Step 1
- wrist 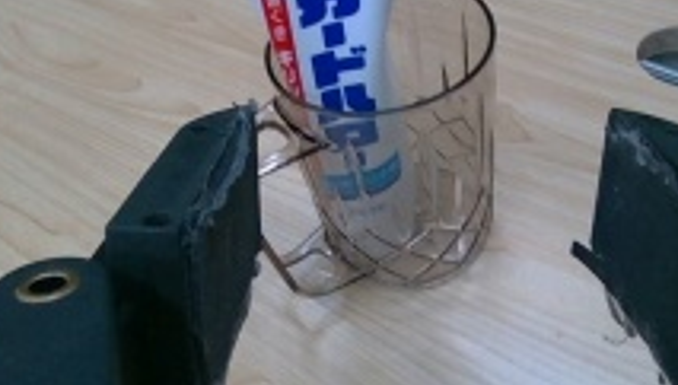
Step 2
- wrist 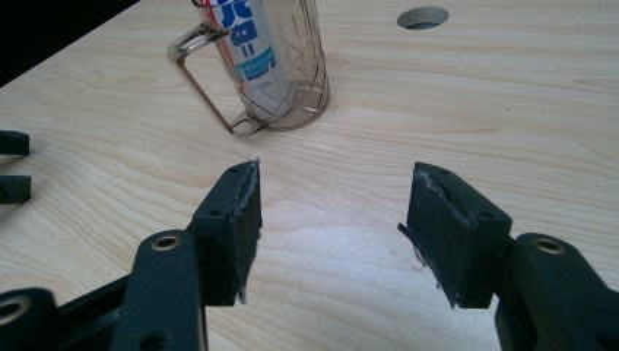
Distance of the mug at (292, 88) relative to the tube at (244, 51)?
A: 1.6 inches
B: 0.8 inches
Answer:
A
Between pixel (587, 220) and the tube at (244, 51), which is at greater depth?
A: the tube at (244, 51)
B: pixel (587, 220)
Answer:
A
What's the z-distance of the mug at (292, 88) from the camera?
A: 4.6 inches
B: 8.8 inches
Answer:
B
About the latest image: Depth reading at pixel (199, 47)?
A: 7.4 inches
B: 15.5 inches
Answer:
A
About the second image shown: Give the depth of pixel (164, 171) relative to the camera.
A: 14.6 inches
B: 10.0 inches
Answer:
B
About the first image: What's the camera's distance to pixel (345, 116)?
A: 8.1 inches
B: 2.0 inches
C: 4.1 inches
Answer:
A
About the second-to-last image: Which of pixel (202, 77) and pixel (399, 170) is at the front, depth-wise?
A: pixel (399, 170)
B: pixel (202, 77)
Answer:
A
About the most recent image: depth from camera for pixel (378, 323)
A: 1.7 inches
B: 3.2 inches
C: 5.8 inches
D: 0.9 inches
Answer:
C
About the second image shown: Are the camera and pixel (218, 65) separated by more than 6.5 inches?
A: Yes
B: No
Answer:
A
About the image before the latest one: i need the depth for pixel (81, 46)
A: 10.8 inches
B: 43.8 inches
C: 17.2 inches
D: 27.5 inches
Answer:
C
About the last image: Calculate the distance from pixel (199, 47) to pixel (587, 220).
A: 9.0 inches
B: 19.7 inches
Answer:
A
